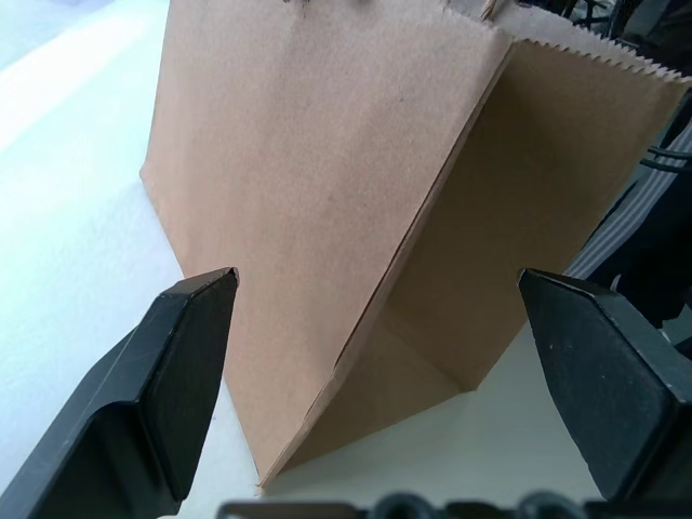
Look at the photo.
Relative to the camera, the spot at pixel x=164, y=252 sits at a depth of 0.216 m.
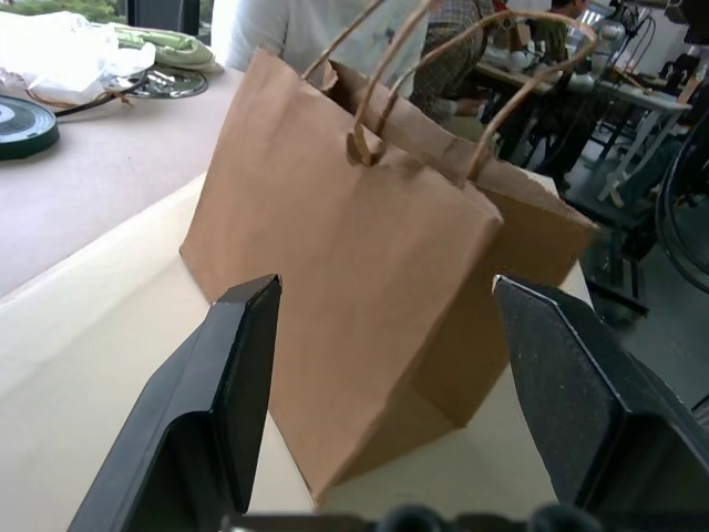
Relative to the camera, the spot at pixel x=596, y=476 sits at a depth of 0.064 m.
